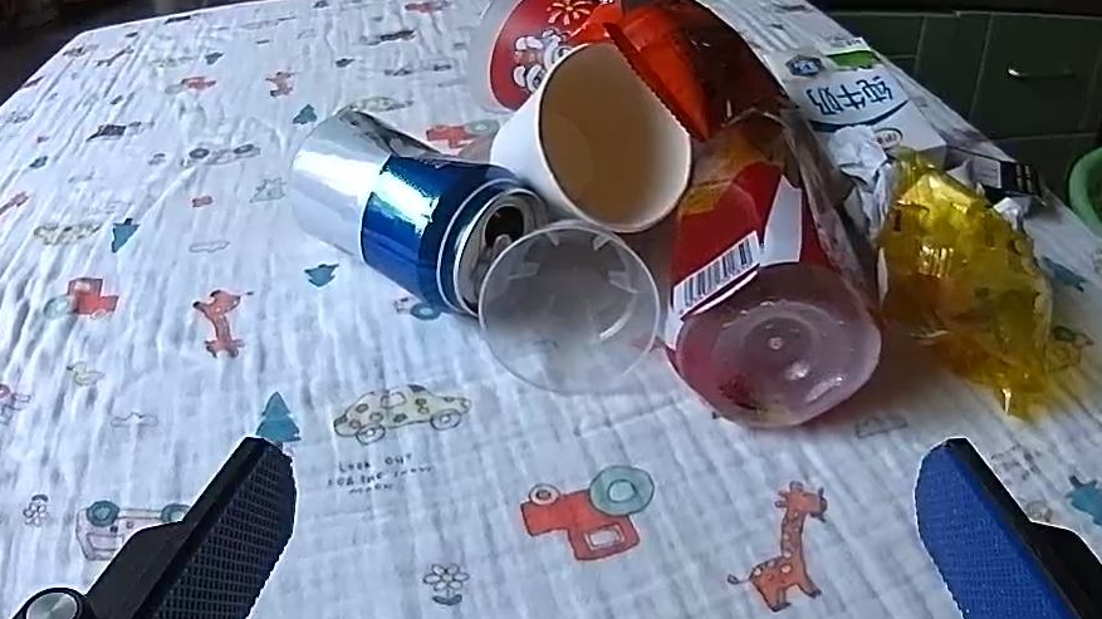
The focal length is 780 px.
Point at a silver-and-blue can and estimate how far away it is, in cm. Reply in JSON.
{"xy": [427, 219], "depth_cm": 29.2}
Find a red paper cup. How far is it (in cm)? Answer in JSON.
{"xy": [533, 20], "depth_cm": 38.7}
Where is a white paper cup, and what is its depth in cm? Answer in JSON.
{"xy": [596, 139], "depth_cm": 30.8}
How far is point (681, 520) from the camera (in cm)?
24.3
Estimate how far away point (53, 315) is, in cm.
31.4
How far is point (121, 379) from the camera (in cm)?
28.4
